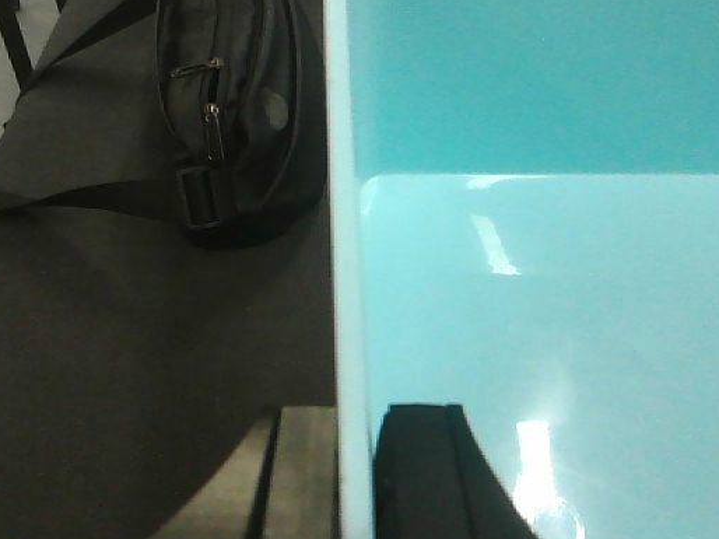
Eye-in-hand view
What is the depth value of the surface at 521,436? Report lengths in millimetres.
194 mm.
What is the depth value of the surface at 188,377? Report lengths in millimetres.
526 mm.
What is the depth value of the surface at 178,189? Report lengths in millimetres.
522 mm.
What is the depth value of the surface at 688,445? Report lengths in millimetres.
196 mm.
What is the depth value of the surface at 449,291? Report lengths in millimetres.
213 mm.
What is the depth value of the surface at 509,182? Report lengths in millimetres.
231 mm.
